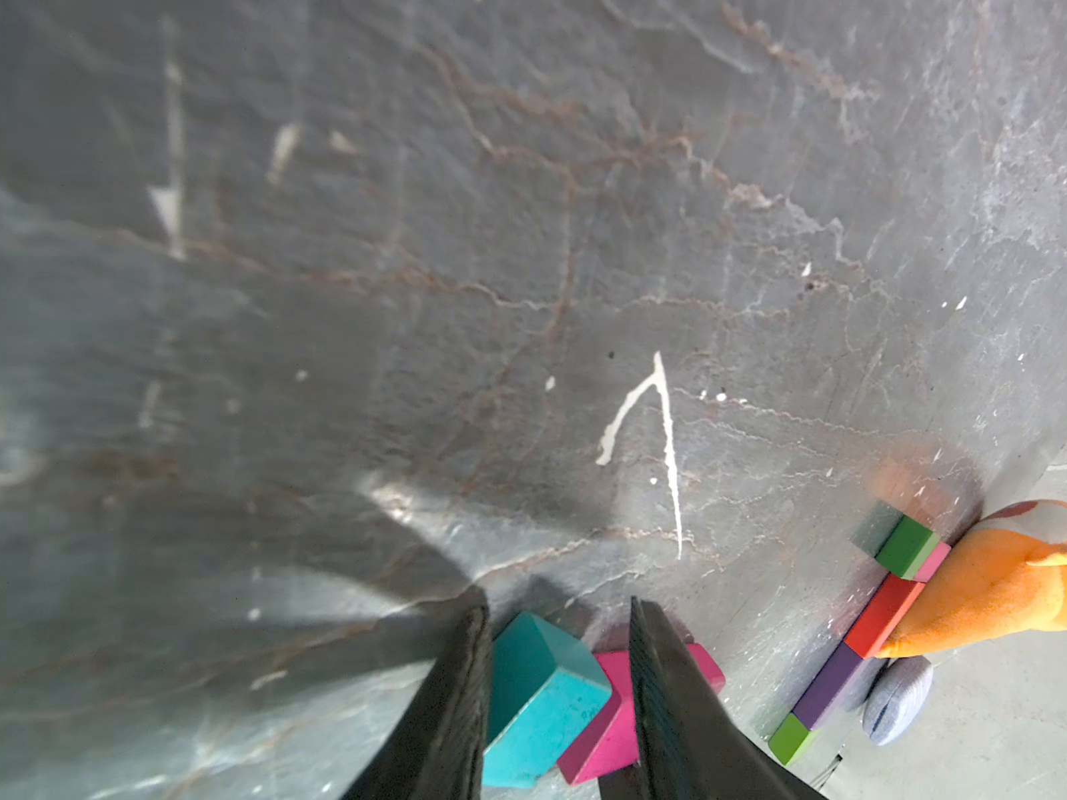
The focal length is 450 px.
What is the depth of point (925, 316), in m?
0.152
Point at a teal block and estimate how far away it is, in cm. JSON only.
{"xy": [550, 687], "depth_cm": 8.9}
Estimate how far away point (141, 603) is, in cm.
5.7
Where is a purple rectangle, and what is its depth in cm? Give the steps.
Location: (830, 685)
Edge pixels: (803, 723), (852, 650)
Size in pixels = √((852 - 803)² + (723 - 650)²) = 88 px
True size ≈ 5.8 cm
Depth = focal length · true size / size in pixels = 450 · 5.8 / 88 = 29.7 cm
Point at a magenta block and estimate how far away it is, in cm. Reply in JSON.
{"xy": [603, 751], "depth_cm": 11.6}
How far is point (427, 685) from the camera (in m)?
0.070
